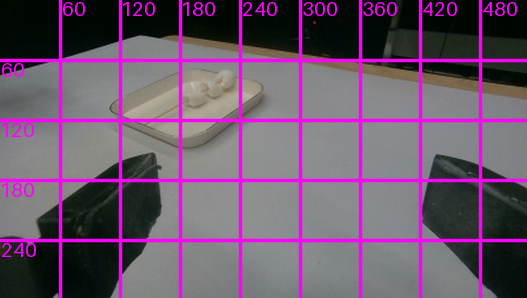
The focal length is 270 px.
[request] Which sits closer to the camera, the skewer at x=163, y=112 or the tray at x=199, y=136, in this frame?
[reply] tray
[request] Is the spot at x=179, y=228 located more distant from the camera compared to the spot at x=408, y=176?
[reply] no
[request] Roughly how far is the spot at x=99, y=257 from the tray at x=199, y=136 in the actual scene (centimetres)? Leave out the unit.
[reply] 21.3
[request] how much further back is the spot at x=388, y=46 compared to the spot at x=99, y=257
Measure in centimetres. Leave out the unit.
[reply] 151.5
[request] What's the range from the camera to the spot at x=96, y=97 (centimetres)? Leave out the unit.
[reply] 38.9
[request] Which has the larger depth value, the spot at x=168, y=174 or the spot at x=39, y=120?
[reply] spot at x=39, y=120
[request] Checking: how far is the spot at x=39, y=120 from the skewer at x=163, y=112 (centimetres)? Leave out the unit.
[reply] 16.1
